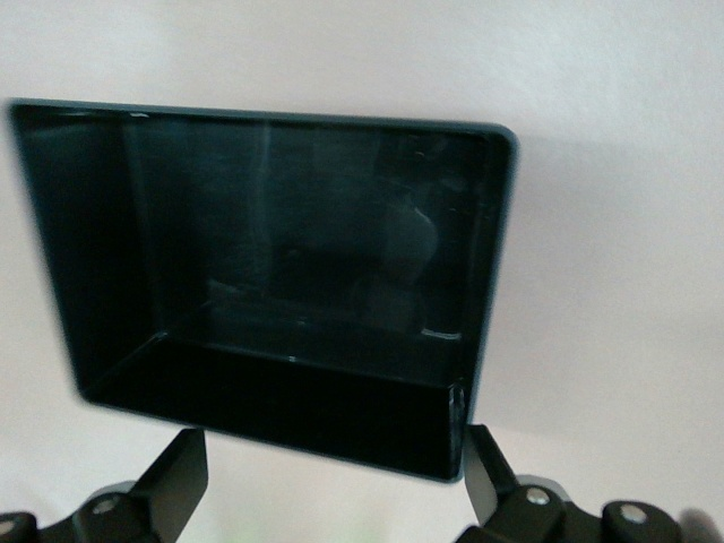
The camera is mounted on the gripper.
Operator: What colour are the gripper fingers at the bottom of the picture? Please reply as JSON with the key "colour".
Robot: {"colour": "black"}
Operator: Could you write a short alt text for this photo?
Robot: A glossy dark open box sits against a pale, plain surface, with two black gripper fingers at the bottom edge.
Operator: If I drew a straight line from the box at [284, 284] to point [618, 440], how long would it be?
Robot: 322 mm.
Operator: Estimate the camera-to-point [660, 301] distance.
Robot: 325 mm.
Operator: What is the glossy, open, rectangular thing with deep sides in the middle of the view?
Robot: An empty box or tray
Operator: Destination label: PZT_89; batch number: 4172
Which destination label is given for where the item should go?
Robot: PZT_89
